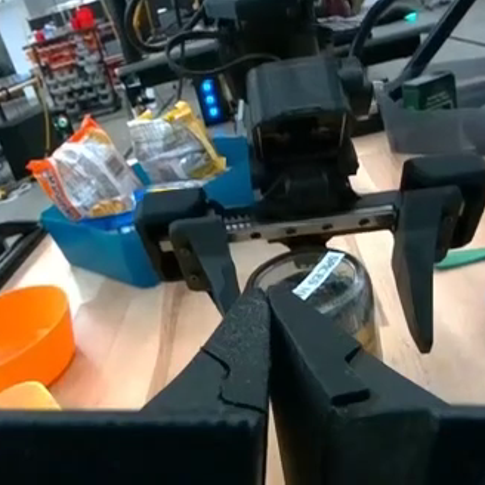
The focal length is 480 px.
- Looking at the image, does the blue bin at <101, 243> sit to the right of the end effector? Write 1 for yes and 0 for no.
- 0
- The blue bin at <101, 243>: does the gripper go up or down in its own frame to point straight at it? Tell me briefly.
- Shift down.
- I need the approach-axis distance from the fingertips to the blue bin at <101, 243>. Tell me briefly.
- Around 34.6 cm forward.
